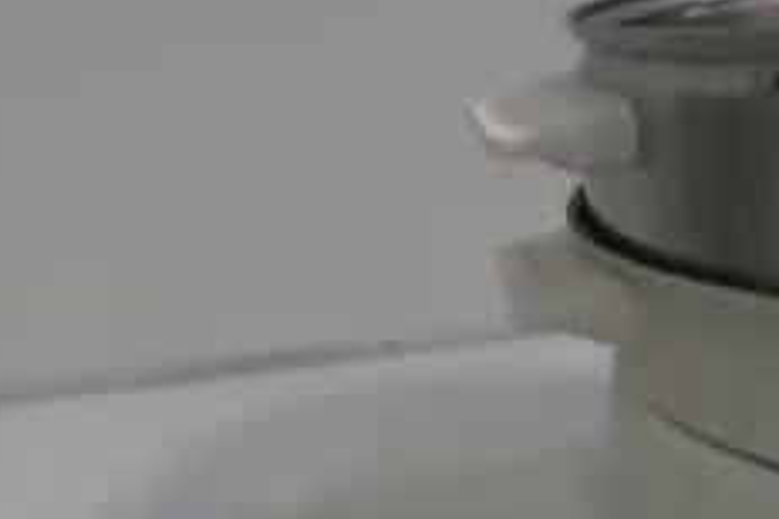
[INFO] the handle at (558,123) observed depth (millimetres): 351
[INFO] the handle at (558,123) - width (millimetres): 52
